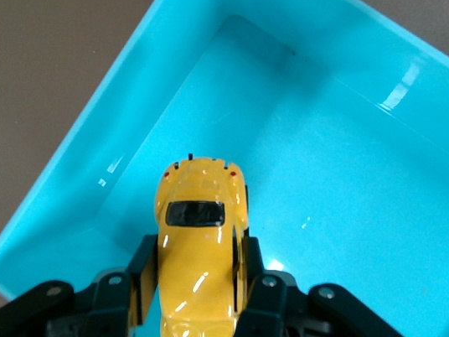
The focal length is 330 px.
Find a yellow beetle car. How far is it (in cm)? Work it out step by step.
Location: (202, 199)
Endpoints: (157, 245), (241, 245)
Apparent size = 241 - 157 = 84 px
Real size ≈ 3.8 cm
Distance = focal length × real size / apparent size = 330 × 3.8 / 84 = 14.9 cm
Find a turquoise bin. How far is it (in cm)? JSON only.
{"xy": [254, 66], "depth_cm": 26.9}
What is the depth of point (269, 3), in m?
0.227
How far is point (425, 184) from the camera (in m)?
0.256
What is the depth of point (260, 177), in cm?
26.8
